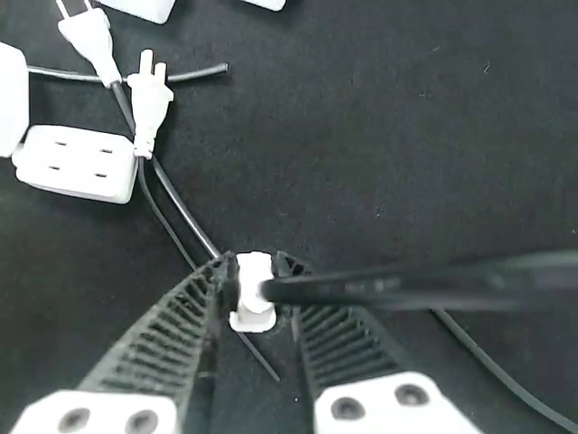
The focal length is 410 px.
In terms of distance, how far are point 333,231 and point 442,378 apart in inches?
3.49

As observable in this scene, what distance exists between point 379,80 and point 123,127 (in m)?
0.14

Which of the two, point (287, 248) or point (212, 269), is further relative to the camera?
point (287, 248)

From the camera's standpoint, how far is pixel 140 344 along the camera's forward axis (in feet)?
0.29

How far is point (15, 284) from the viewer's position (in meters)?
0.20

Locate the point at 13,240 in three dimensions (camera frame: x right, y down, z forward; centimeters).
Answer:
(-13.1, 1.4, 20.0)

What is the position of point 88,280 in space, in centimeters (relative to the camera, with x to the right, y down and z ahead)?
(-9.5, 3.4, 19.9)

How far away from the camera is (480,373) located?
0.668 ft

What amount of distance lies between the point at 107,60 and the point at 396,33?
156 mm

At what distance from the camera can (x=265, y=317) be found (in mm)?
121

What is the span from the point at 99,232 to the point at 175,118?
0.227ft

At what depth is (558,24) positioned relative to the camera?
0.24m

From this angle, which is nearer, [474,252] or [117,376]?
[117,376]

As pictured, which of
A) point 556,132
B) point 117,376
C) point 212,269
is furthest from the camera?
point 556,132

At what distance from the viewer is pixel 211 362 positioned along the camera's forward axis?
0.09m

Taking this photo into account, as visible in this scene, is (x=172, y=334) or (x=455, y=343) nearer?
(x=172, y=334)

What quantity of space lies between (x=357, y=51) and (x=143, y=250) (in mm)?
157

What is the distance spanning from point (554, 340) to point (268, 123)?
0.18 m

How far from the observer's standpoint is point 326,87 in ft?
0.73

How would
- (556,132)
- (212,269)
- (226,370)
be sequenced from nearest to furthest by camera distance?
(212,269), (226,370), (556,132)

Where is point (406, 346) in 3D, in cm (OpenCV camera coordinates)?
(6.1, 6.7, 20.3)

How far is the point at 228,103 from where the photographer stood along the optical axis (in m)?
0.22

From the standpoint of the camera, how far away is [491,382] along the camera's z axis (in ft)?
0.67
